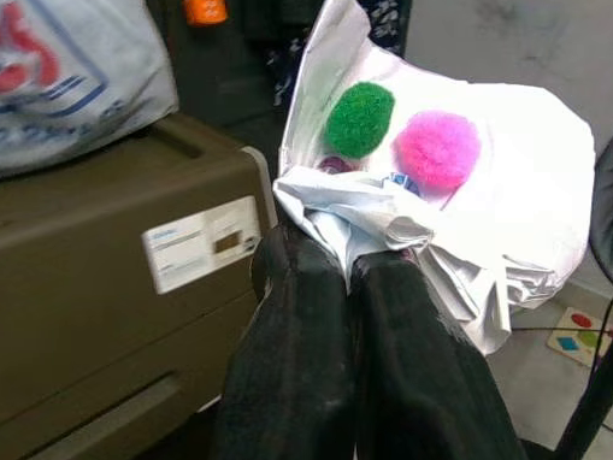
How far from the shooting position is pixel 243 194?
412mm

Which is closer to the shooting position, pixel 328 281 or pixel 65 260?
pixel 328 281

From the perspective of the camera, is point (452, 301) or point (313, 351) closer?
point (313, 351)

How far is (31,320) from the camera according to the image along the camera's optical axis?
1.028 ft

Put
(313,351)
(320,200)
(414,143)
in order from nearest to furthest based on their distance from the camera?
1. (313,351)
2. (320,200)
3. (414,143)

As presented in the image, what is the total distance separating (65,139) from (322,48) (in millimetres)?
362

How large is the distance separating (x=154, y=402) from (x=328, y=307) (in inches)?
14.32

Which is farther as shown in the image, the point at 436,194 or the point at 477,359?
the point at 436,194

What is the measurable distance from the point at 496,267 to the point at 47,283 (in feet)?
0.982

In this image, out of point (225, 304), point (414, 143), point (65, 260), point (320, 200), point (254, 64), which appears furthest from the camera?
point (254, 64)

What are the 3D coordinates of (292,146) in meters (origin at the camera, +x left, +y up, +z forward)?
(0.003, 0.017, 0.100)

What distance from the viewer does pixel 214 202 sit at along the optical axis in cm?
39.3

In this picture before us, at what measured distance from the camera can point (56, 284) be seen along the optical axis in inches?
12.61

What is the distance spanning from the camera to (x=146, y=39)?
0.453 m

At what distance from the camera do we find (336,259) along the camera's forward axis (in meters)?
0.084

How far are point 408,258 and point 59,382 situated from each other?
0.320 meters

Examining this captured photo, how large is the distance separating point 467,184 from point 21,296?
11.54 inches

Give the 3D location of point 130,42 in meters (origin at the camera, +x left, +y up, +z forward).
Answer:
(0.158, 0.168, 0.436)

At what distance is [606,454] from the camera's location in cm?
98.7

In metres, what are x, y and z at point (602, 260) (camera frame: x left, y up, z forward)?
(-0.323, -0.033, 0.535)

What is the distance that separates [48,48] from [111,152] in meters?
0.104

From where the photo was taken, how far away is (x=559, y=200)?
12.1 cm

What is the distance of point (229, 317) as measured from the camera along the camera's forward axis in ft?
1.377
